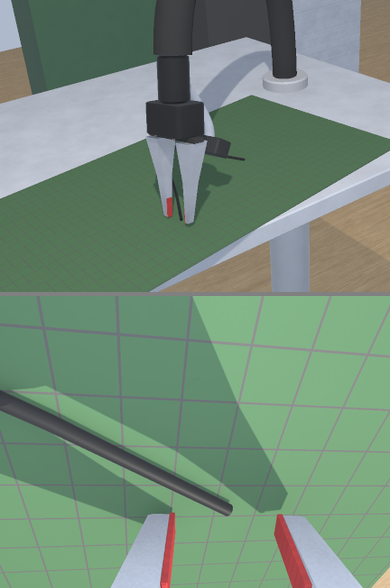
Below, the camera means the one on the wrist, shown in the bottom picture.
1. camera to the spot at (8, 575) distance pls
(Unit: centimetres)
Estimated at 10.2 centimetres.
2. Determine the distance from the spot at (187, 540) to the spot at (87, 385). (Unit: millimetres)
Straight line: 64 millimetres.
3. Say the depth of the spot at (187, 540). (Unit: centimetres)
10.2 centimetres.
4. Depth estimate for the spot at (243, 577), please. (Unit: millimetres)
Maybe 121 millimetres.
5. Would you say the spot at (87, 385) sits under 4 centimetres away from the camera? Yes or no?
No
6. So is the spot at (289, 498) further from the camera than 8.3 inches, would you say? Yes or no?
No
